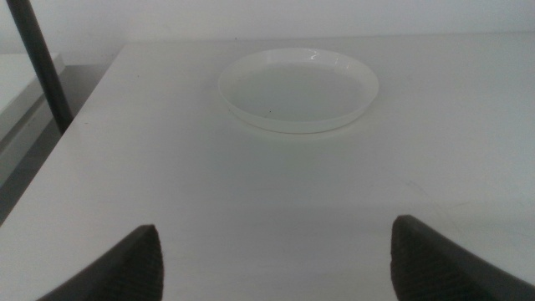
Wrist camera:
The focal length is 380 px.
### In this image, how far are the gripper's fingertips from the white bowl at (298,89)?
0.361 meters

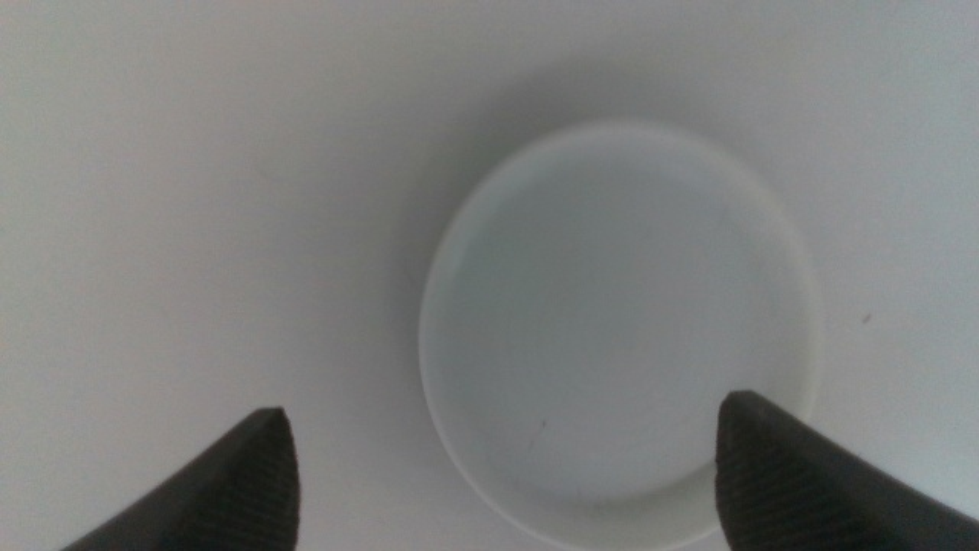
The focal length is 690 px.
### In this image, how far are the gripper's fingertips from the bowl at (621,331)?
0.220 meters

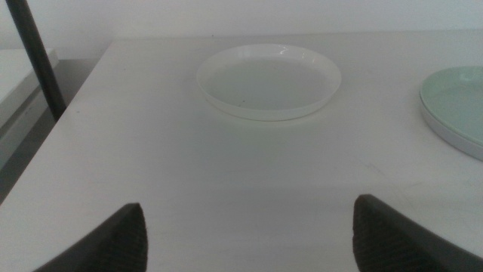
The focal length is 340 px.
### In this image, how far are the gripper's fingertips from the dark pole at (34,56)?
0.366 meters

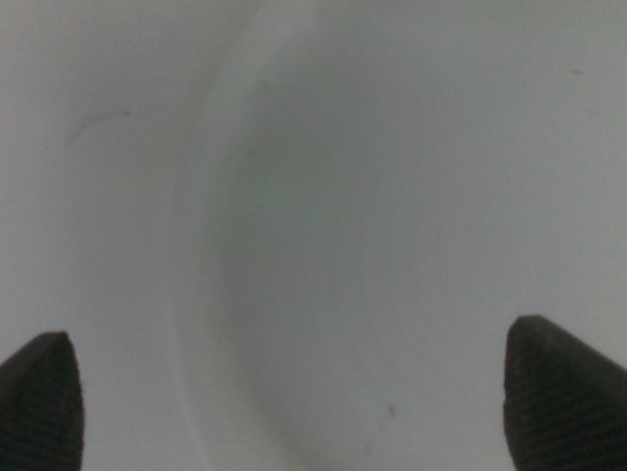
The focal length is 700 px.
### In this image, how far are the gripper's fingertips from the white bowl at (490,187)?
0.093 meters

